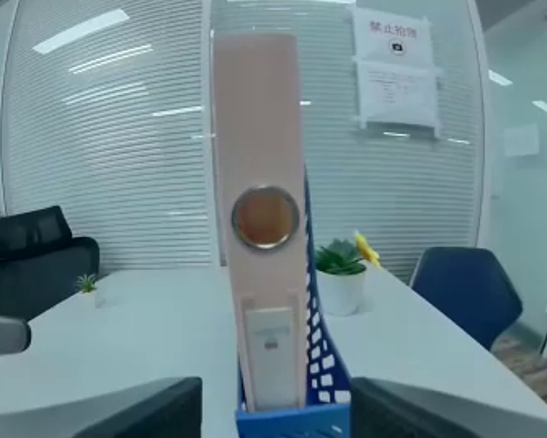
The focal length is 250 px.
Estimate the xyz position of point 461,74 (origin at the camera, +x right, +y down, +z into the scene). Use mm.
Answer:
(743, -610, 800)

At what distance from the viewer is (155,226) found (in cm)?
87.8

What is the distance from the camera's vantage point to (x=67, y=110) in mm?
817

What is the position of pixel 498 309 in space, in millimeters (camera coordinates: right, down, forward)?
(789, 285, 636)

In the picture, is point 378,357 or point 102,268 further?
point 102,268

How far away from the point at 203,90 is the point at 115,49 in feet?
1.418

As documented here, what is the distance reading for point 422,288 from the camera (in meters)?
0.713

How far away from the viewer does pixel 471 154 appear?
84.3 cm

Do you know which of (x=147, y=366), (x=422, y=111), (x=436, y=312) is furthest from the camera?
(x=422, y=111)

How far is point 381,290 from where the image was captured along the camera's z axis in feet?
1.952

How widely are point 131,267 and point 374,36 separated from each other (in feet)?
4.176

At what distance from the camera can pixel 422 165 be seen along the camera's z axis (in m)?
0.854

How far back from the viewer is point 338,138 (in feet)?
2.784

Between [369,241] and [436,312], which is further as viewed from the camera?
[369,241]

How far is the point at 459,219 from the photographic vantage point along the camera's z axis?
87.7 centimetres

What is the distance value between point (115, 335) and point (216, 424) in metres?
0.324

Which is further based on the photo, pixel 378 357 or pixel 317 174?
pixel 317 174

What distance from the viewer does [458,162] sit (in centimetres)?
84.9

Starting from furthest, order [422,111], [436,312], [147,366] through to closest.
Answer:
[422,111]
[436,312]
[147,366]

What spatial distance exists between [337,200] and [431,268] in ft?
1.326

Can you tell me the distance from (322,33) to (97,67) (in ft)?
2.830

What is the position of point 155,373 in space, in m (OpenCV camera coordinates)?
(-0.188, 0.238, 0.317)

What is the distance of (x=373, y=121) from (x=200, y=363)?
884 millimetres
